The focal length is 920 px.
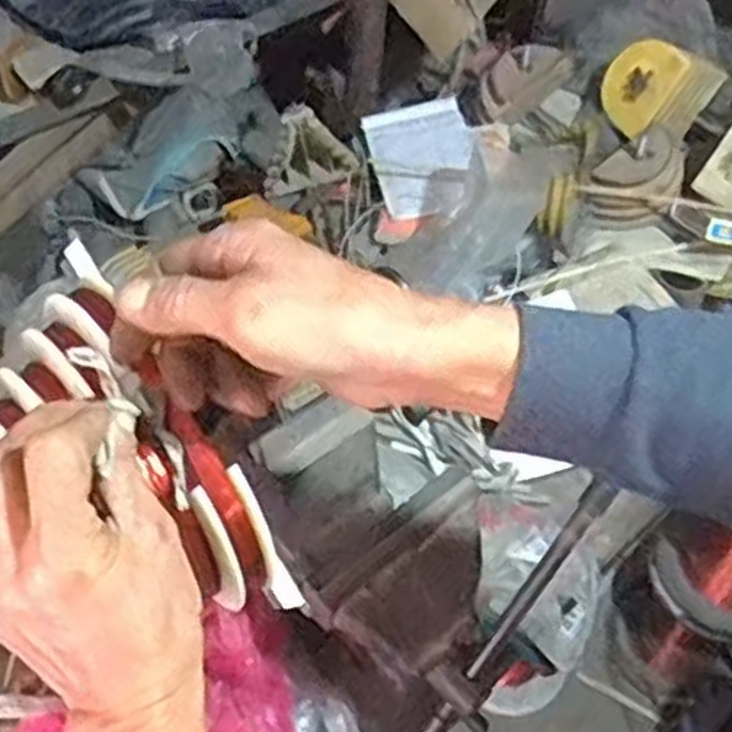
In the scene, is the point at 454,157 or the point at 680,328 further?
the point at 454,157

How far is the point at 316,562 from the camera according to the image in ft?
2.03

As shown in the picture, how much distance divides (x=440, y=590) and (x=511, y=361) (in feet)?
1.06

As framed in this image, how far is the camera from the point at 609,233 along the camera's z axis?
1114 mm

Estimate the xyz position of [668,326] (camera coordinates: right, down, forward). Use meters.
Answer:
(0.126, -0.017, 0.387)

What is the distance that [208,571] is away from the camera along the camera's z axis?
1.471 ft

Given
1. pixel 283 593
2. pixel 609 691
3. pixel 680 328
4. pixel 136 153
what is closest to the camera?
pixel 680 328

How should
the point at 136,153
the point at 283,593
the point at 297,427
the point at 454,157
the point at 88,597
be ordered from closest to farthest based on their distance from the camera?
the point at 88,597, the point at 283,593, the point at 297,427, the point at 454,157, the point at 136,153

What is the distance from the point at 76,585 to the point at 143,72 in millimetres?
800

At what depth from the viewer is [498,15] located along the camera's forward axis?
1.81m

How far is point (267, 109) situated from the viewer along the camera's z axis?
1.62m

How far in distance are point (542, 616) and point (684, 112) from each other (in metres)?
0.70

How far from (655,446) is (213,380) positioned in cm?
19.5

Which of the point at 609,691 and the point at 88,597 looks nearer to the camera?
the point at 88,597

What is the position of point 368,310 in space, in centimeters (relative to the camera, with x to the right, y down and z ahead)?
(0.1, -2.2, 37.0)

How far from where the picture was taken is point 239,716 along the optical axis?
0.64 metres

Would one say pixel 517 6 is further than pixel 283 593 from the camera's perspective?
Yes

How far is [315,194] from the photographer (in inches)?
48.07

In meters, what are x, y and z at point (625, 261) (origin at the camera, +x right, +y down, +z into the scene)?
(0.307, -0.125, 1.094)

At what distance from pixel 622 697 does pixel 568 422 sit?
1.40 metres

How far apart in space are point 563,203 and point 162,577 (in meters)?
0.83

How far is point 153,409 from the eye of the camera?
0.43m

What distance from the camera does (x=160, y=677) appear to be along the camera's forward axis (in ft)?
1.24
